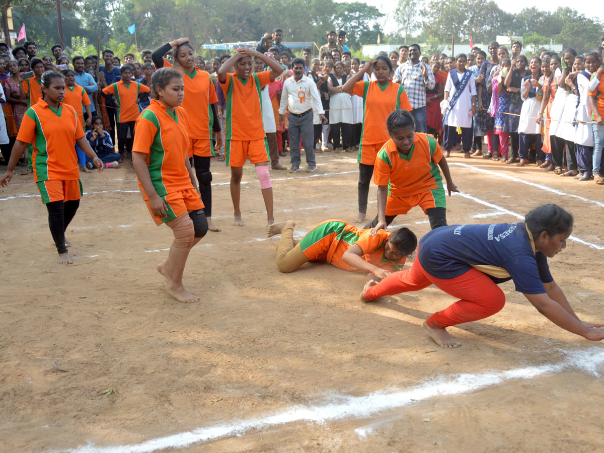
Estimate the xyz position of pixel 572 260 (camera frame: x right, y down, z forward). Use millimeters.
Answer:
(2682, 337, 5305)

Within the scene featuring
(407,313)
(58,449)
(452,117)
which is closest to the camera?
(58,449)

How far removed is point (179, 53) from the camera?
5738mm

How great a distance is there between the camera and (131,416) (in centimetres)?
293

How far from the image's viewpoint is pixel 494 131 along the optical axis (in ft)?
37.3

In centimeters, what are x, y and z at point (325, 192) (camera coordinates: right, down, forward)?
(39, -56, 866)

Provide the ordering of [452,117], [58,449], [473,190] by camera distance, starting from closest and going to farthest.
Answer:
[58,449]
[473,190]
[452,117]

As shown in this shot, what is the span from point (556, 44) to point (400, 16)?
23.2m

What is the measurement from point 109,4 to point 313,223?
69.4 m

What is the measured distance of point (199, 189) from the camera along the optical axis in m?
6.48

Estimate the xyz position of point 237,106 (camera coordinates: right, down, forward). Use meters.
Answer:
(-0.76, -1.41, 6.29)

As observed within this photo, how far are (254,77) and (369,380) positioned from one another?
165 inches

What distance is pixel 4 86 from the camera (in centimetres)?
1024

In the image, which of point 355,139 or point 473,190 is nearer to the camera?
point 473,190

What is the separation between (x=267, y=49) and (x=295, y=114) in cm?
273

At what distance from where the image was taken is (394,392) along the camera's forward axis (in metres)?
3.14

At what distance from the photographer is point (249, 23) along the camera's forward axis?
69.2 meters

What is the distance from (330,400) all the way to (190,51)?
419 cm

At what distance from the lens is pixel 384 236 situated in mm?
4637

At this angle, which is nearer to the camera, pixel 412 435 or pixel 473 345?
pixel 412 435

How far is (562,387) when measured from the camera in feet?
10.4

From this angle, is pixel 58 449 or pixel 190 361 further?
pixel 190 361

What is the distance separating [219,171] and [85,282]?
18.9ft
